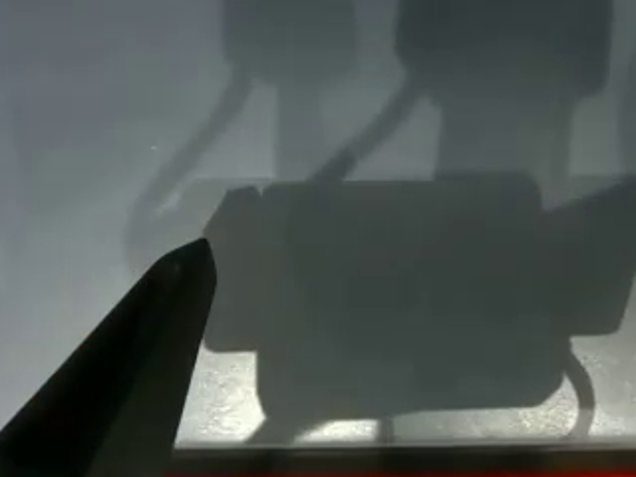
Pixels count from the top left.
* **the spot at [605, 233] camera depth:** 0.144 m
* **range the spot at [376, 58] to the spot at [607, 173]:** 0.057 m
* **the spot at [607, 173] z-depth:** 0.143 m
